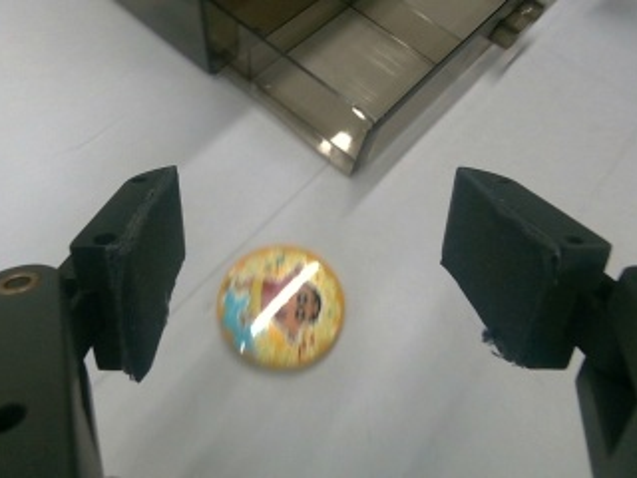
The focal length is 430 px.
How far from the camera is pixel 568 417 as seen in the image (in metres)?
0.150

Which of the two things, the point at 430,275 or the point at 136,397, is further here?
the point at 430,275

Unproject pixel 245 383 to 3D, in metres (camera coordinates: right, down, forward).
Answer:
(-0.024, 0.048, 0.141)

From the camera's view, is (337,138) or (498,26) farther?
(498,26)

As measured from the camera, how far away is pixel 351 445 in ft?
0.452

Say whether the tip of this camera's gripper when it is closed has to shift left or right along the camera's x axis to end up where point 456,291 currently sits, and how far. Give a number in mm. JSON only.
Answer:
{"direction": "right", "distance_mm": 54}

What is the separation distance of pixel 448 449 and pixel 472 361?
30 mm

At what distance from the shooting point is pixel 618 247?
0.595ft

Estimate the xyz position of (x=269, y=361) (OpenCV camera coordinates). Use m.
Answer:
(-0.016, 0.040, 0.141)

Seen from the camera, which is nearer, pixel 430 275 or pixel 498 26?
pixel 430 275

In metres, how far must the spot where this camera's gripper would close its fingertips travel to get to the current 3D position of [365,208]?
0.071

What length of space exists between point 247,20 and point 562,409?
0.202 m

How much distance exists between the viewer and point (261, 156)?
181 mm

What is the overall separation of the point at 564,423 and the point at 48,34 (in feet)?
0.883

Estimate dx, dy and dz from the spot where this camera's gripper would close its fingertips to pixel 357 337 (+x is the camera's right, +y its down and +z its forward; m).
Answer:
(0.016, 0.039, 0.045)

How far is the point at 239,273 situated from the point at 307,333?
0.104ft

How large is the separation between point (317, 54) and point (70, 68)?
115 millimetres

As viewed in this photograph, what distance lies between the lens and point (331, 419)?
0.460 ft

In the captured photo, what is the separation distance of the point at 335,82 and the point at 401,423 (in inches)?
5.77

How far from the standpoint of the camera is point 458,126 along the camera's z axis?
19.9 cm

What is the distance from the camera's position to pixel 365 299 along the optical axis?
15.9 centimetres

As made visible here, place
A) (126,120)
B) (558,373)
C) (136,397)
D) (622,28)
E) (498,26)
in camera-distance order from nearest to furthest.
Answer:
1. (136,397)
2. (558,373)
3. (126,120)
4. (498,26)
5. (622,28)

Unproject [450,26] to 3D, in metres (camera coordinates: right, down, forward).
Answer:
(0.068, -0.110, 0.228)

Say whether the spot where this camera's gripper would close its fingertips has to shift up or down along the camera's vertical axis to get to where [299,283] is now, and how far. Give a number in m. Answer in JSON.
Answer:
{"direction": "down", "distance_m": 0.020}

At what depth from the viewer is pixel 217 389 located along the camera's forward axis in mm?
139

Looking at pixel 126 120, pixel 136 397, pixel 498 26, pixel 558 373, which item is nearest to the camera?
pixel 136 397

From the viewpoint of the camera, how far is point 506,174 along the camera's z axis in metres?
0.191
